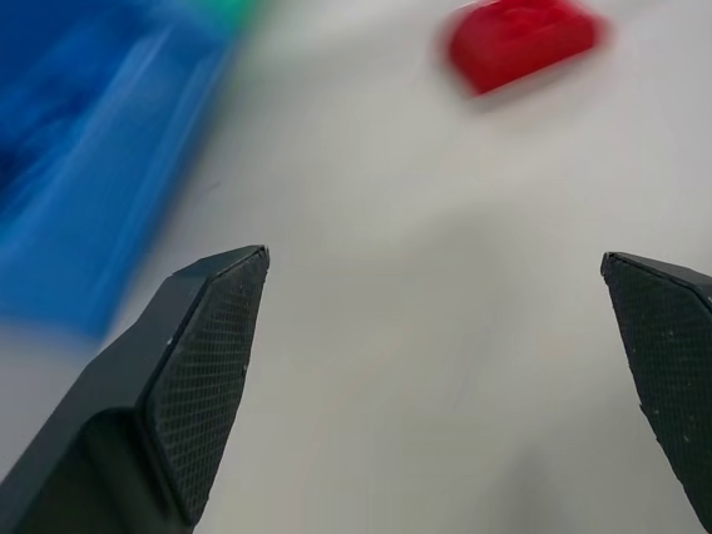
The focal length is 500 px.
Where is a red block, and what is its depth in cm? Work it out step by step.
Position in the image: (530, 26)
Opposite edges: (450, 60), (579, 6)
Size in the image = sqrt((579 - 450)^2 + (60 - 6)^2) = 140 px
Real size: about 5.1 cm
Depth = focal length * real size / size in the image = 500 * 5.1 / 140 = 18.2 cm
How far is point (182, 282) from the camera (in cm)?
7.5
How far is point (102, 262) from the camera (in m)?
0.165
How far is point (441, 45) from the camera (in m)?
0.208
